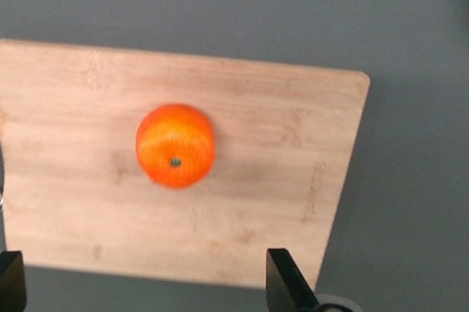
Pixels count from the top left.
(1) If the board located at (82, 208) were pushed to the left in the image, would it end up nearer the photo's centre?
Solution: No
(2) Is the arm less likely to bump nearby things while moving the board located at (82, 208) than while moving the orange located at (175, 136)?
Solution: No
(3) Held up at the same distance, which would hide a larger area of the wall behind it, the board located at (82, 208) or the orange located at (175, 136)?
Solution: The board
